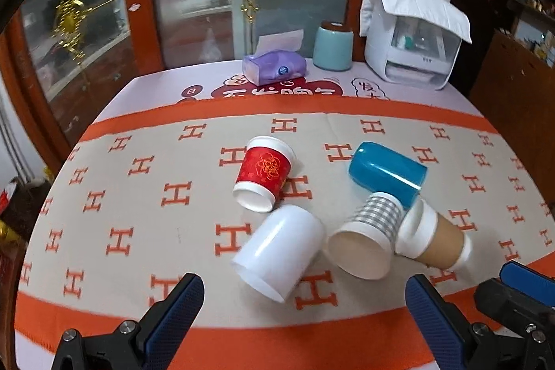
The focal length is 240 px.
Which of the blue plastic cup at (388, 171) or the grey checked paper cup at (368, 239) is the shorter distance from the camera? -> grey checked paper cup
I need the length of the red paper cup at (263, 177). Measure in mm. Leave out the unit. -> 98
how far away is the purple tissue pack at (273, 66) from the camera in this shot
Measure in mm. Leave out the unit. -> 491
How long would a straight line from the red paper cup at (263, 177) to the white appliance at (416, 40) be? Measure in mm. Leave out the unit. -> 588
